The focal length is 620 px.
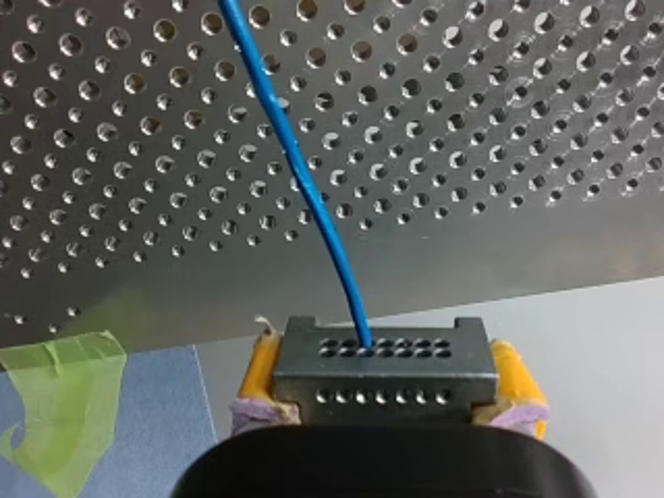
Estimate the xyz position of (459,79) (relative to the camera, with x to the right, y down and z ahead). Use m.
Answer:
(0.059, -0.078, 0.286)

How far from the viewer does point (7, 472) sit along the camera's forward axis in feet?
1.67

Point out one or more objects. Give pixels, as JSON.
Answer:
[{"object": "dark connector", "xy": [376, 364]}]

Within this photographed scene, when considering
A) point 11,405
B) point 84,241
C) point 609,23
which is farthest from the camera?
point 11,405

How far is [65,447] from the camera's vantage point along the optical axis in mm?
353

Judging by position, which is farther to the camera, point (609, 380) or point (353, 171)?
point (609, 380)

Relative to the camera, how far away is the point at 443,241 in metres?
0.33

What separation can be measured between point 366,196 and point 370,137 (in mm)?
30

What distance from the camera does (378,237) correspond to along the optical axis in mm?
328

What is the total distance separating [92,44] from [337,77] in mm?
103

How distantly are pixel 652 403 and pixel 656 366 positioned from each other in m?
0.05

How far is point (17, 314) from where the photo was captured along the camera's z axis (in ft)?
1.18

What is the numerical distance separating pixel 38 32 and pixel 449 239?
8.27 inches

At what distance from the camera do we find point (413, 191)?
1.034 ft

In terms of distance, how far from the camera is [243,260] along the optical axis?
0.33 metres

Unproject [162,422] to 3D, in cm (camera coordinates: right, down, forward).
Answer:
(-14.2, 14.6, 53.5)

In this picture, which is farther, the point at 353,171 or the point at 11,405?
the point at 11,405

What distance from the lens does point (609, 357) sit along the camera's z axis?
523 millimetres
